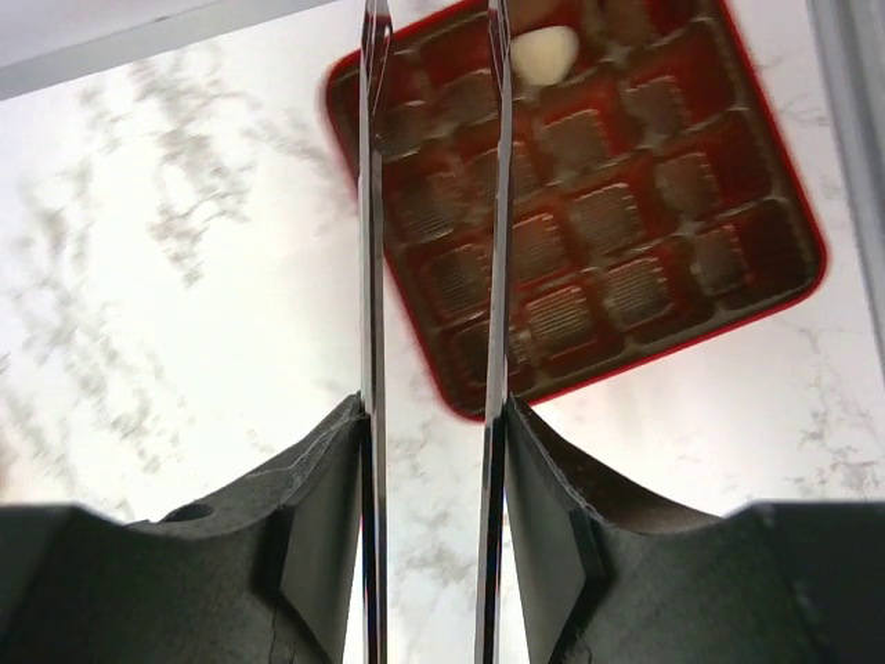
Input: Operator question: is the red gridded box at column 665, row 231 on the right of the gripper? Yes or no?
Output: yes
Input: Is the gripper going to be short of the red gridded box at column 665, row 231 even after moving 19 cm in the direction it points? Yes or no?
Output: no
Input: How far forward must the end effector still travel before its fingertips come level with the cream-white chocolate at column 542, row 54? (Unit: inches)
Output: 7.7
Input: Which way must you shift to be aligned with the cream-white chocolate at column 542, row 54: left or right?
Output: right
